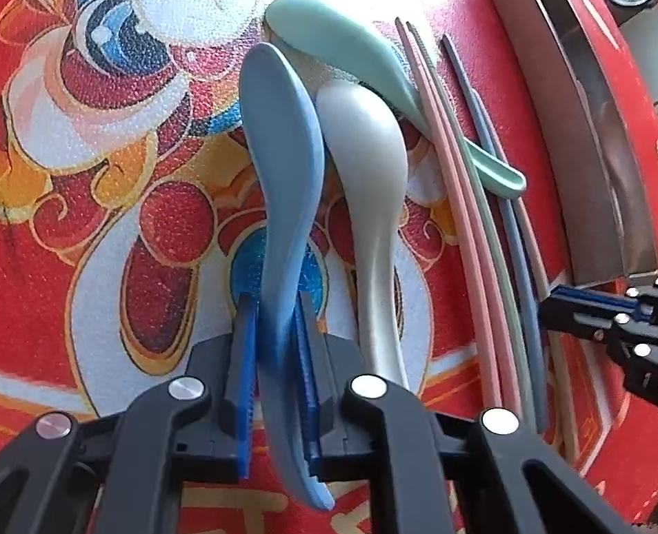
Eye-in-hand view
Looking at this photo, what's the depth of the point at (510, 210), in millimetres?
210 millimetres
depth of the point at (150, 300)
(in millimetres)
118 millimetres
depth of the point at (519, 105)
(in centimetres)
25.1 centimetres
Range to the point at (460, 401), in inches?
6.8 inches
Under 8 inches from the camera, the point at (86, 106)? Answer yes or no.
Yes
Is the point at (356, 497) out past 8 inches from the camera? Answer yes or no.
No
